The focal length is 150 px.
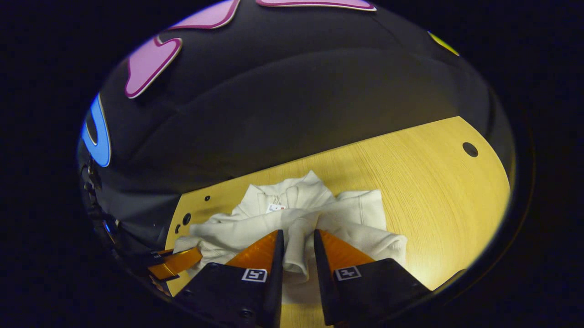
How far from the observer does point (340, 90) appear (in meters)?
0.180

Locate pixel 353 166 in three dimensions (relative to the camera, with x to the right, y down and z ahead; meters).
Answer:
(0.123, -0.003, 0.282)

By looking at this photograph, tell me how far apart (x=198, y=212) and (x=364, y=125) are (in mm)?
524

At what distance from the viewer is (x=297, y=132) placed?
0.838 feet

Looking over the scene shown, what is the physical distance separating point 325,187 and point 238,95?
22.2 cm

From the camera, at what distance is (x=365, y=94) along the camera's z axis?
0.186m

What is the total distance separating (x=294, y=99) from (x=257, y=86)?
5.8 centimetres

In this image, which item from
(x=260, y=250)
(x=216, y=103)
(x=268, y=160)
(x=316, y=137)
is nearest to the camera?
(x=260, y=250)

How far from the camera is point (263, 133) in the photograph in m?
0.245

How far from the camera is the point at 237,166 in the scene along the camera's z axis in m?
0.332

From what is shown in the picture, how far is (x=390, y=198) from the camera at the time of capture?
0.204 metres

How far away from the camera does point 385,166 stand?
249 mm

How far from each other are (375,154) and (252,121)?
254 millimetres

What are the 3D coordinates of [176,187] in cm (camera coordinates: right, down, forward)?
(-41.4, 7.7, 39.4)

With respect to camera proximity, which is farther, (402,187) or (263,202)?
(263,202)

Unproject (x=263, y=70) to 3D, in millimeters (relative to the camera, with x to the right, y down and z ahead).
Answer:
(-36, -135, 140)

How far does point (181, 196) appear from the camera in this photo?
0.491m

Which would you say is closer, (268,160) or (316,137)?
(316,137)

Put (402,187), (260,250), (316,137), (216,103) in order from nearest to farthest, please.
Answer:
(260,250) → (216,103) → (402,187) → (316,137)

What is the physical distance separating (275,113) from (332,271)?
226 mm

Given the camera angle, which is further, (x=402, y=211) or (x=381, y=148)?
(x=381, y=148)

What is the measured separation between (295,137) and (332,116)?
8.2 cm

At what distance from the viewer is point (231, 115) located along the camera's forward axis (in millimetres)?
196
